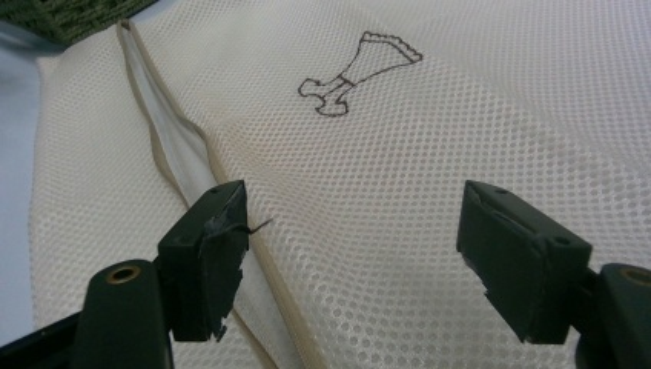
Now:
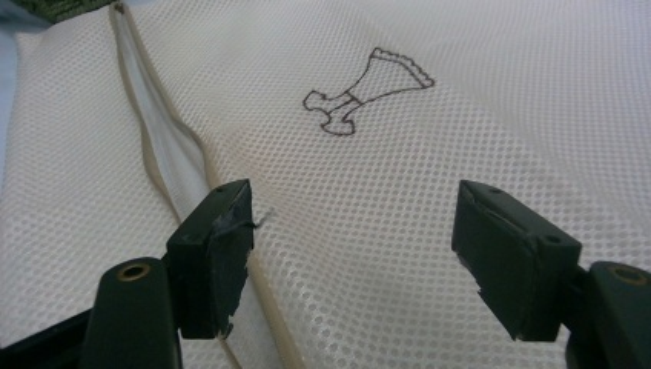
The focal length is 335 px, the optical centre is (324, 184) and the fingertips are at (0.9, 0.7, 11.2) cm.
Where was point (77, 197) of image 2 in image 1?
[97, 194]
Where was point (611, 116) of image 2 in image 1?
[607, 69]
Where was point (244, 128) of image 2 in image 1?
[243, 119]
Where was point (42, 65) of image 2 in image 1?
[60, 83]
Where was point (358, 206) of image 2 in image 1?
[356, 180]
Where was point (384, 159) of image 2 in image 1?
[377, 132]
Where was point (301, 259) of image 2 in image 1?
[309, 243]
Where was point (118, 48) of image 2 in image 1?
[127, 61]
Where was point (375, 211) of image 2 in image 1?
[374, 184]
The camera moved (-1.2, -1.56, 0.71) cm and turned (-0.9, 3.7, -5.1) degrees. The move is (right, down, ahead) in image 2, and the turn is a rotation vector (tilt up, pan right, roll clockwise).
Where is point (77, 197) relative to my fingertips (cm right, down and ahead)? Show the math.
In image 1: (97, 194)
Lens distortion: small
With the camera's turn undone = (97, 194) rotated by (0.9, -3.7, 5.1) degrees = (64, 167)
Disparity in y = 167 - 197 = -30 px
Pixels from centre = 167 - 184 = -17 px
Depth = (focal length · move down - pixels from centre · move ahead) / disparity = (335 · (-1.56) - (-17) · 0.71) / (-30) = (-522.6 - (-12.07)) / (-30) = -510.53 / (-30) = 17.0 cm
Right of the camera ≈ -12.7 cm
Down from the camera ≈ 0.7 cm
From the fingertips = (right, down, depth) - fingertips = (-12.7, 0.7, 17.0) - (0.9, 0.7, 11.2) = (-13.6, 0.0, 5.8) cm
Would closing now pinch that exact spot? no
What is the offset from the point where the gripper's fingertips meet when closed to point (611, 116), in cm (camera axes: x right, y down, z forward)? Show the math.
In image 1: (607, 69)
Lens distortion: small
With the camera's turn undone = (607, 69) rotated by (0.9, -3.7, 5.1) degrees = (582, 93)
Disparity in x = 582 - 611 = -29 px
Pixels from centre = 582 - 324 = 258 px
Depth = (focal length · move right - pixels from centre · move ahead) / disparity = (335 · (-1.2) - 258 · 0.71) / (-29) = (-402 - 183.18) / (-29) = -585.18 / (-29) = 20.2 cm
Right of the camera ≈ 17.5 cm
Down from the camera ≈ -4.1 cm
From the fingertips = (right, down, depth) - fingertips = (17.5, -4.1, 20.2) - (0.9, 0.7, 11.2) = (16.6, -4.8, 9.0) cm
Would closing now pinch that exact spot? no
